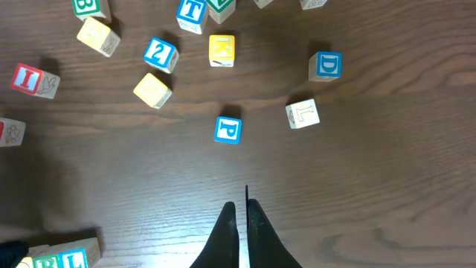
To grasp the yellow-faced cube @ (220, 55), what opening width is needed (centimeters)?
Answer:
3.0 centimetres
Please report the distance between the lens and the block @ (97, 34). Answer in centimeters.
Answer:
28.1 centimetres
